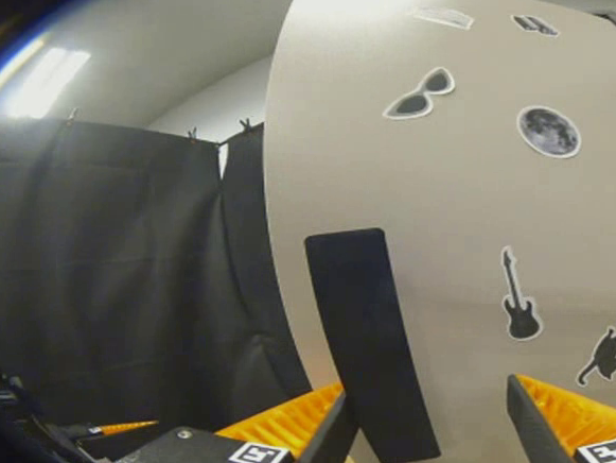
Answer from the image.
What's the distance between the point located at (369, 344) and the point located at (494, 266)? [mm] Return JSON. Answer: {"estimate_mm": 75}
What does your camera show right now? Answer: My orange and black gripper fingers are in front of a pale, smooth surface with a long black strip and several black-and-grey stickers on it, with black curtains hanging to the left.
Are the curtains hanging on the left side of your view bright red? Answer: No, the curtains on the left are black.
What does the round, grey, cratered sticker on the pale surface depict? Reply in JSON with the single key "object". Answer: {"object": "moon"}
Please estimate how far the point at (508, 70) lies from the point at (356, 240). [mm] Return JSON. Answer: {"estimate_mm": 150}
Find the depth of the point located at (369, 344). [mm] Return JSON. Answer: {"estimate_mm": 127}
